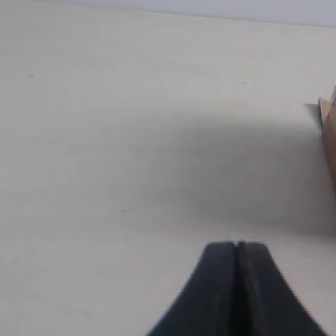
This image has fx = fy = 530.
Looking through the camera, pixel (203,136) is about 45.5 cm away.
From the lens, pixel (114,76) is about 52.6 cm away.
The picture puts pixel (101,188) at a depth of 39.7 cm.
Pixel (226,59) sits 57.0 cm from the camera.
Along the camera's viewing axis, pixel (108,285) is 33.1 cm out.
